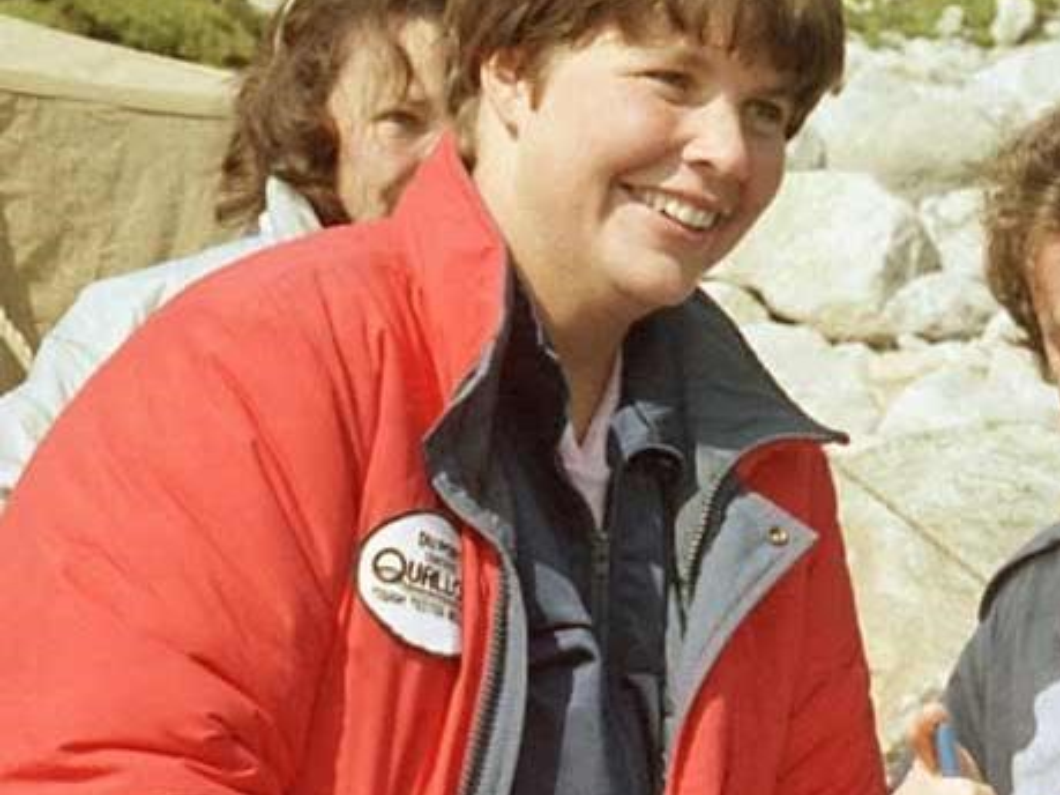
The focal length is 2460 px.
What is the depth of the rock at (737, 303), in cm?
1040.6
